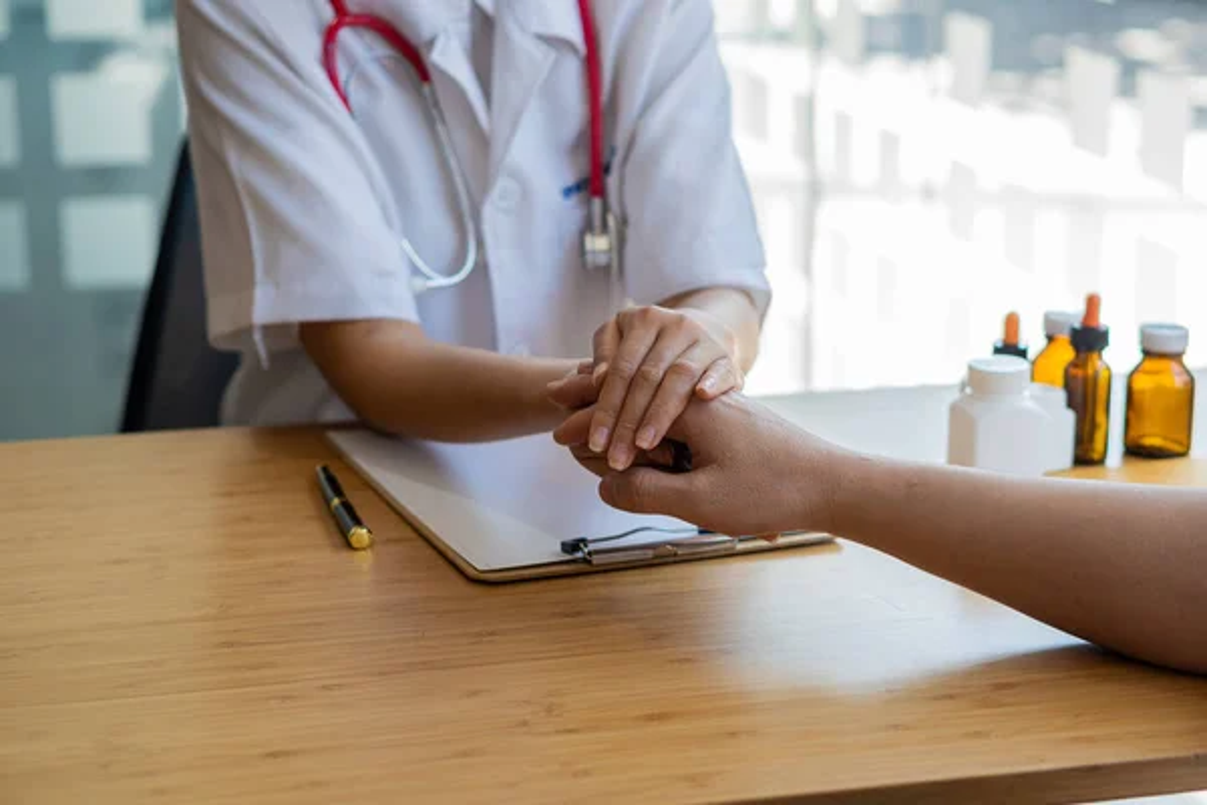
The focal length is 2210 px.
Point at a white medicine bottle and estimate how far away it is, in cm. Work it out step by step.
Pixel: (998, 421)
Opposite edges: (984, 359), (1010, 473)
Size in pixels = √((1010 − 984)² + (473 − 359)²) = 117 px
Real size ≈ 7.3 cm
Depth = focal length × real size / size in pixels = 2210 × 7.3 / 117 = 137.9 cm
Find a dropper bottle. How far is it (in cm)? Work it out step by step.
Pixel: (1089, 385)
Opposite edges: (1091, 294), (1091, 463)
Size in pixels = 463 − 294 = 169 px
Real size ≈ 10.9 cm
Depth = focal length × real size / size in pixels = 2210 × 10.9 / 169 = 142.5 cm
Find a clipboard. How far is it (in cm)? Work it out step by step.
Pixel: (526, 510)
Opposite edges: (328, 437), (831, 542)
Size in pixels = √((831 − 328)² + (542 − 437)²) = 514 px
Real size ≈ 31.2 cm
Depth = focal length × real size / size in pixels = 2210 × 31.2 / 514 = 134.1 cm
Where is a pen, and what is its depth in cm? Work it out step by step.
Pixel: (342, 510)
Opposite edges: (318, 465), (365, 548)
Size in pixels = √((365 − 318)² + (548 − 465)²) = 95 px
Real size ≈ 5.6 cm
Depth = focal length × real size / size in pixels = 2210 × 5.6 / 95 = 130.3 cm
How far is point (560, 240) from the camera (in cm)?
173.0
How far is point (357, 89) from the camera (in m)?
1.677
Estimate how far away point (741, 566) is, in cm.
125.2
